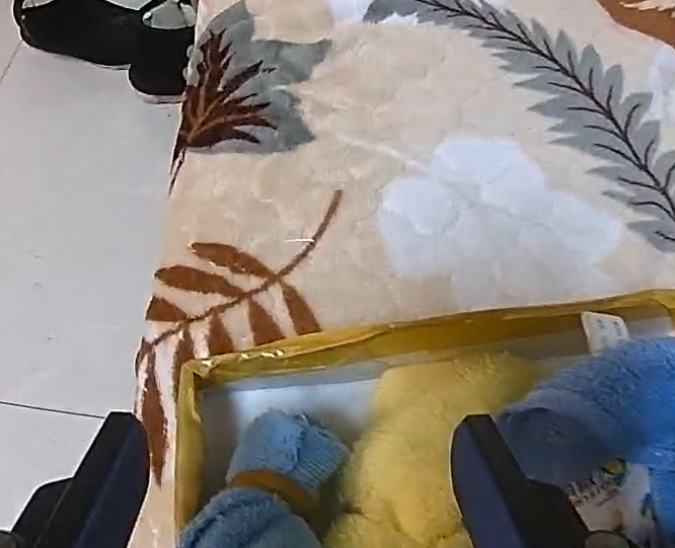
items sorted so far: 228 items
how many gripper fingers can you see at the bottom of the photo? two gripper fingers
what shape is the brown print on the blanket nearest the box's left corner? it's shaped like a leafy branch with a curved stem.
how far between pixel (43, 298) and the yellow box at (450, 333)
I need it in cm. 63.5 centimetres
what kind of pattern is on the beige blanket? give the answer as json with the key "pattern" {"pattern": "leaves and flowers"}
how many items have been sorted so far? 228 items
